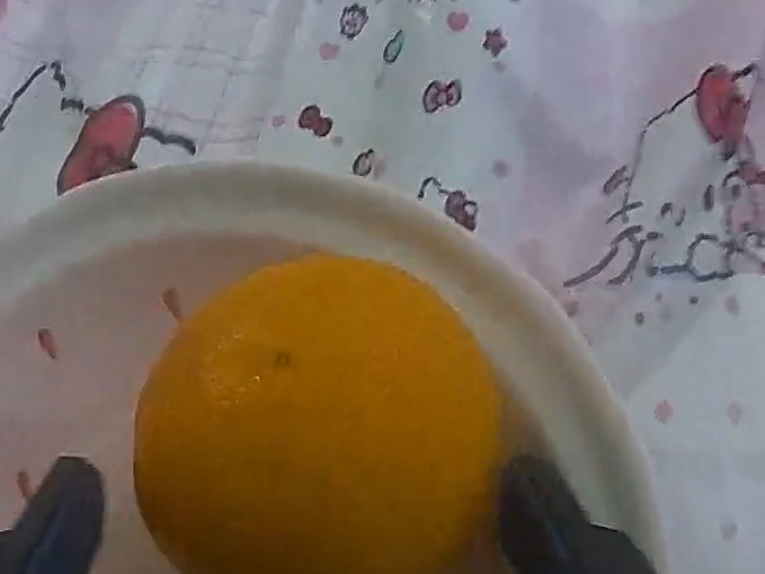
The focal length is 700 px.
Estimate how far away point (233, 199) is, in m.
0.154
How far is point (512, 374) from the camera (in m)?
0.119
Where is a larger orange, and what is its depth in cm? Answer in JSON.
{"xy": [319, 421], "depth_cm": 9.6}
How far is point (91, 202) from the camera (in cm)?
16.4
